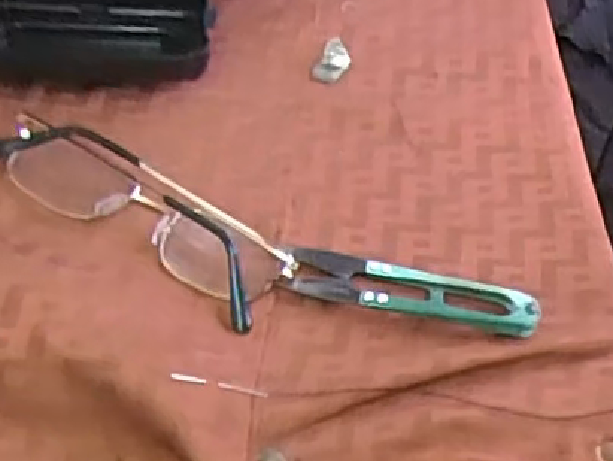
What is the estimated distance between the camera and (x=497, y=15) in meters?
0.454

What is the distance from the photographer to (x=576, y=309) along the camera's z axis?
35.1 cm

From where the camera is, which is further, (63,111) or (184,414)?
(63,111)

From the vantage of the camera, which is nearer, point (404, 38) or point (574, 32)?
point (404, 38)

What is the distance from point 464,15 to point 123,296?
23.0cm

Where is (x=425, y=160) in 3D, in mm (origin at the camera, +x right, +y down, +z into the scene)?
(53, -31, 397)

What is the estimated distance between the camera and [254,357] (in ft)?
1.076

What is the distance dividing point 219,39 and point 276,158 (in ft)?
0.252

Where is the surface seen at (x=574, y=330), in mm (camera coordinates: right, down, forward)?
(105, 39, 345)

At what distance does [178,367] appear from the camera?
0.315m

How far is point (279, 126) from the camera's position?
40.5 cm

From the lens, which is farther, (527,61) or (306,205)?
(527,61)

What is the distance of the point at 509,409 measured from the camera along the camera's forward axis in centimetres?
32.0

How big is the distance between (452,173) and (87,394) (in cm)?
18.0

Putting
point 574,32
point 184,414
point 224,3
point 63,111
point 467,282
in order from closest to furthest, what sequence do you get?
1. point 184,414
2. point 467,282
3. point 63,111
4. point 224,3
5. point 574,32

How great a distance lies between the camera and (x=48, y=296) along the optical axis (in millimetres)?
330

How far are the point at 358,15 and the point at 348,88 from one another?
0.055 meters

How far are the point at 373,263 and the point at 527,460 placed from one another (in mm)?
96

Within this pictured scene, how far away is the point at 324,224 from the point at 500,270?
0.075 m

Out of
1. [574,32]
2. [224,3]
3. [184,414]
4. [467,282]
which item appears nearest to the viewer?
[184,414]

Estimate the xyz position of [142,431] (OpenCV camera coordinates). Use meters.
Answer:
(-0.055, 0.067, 0.305)

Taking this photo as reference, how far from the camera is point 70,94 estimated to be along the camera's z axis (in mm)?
413

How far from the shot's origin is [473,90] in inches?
16.76
